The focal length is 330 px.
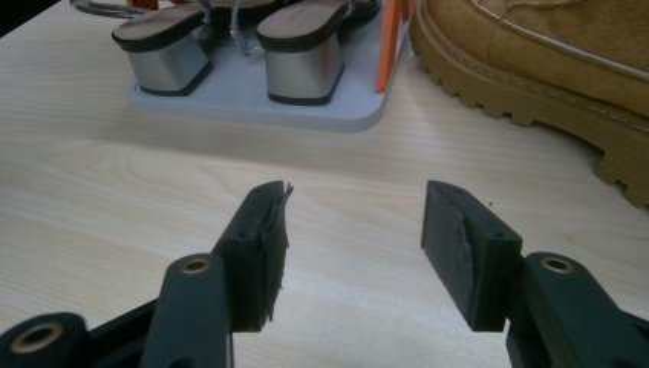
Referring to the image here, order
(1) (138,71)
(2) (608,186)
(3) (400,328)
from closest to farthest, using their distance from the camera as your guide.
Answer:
(3) (400,328) → (2) (608,186) → (1) (138,71)

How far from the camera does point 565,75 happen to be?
17.5cm

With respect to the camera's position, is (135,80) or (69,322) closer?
(69,322)

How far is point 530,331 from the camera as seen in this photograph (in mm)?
65

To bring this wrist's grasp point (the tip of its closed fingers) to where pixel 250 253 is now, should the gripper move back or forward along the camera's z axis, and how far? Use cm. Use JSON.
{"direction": "back", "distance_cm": 4.3}

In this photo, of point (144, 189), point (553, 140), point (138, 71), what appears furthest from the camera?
point (138, 71)

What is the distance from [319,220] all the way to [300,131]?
0.080 meters

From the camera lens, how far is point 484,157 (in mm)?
204

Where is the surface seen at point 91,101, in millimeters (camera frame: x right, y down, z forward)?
(-227, -80, 322)

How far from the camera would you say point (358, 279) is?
170mm

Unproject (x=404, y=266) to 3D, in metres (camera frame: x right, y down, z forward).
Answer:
(0.041, 0.042, 0.170)

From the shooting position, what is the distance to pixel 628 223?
165 millimetres

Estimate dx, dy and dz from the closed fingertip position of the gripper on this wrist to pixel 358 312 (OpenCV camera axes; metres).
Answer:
(0.008, 0.055, 0.048)

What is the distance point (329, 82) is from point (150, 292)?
0.583 ft

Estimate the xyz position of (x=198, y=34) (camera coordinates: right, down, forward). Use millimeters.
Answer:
(-134, -159, 353)

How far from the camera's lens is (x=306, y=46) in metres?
0.214

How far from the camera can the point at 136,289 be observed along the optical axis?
7.42 inches

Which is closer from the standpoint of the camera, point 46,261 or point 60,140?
point 46,261

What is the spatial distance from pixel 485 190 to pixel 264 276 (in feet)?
0.517

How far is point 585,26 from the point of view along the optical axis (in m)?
0.153

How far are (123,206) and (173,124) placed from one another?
81 millimetres

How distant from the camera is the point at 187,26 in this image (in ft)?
0.868

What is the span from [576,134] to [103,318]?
0.940ft

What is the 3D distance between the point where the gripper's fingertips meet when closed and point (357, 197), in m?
0.090

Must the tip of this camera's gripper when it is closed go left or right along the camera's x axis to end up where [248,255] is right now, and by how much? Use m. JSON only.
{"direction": "left", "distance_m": 0.025}

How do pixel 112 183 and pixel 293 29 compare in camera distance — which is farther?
pixel 112 183

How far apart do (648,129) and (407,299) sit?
0.141m
